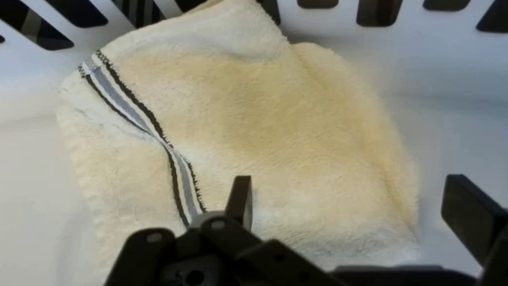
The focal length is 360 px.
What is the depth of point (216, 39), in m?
0.18
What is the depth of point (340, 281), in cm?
8.2
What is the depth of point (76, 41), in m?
0.21
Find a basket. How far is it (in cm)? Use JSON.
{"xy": [432, 70], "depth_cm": 21.1}
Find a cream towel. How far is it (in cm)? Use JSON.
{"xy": [271, 123], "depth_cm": 18.6}
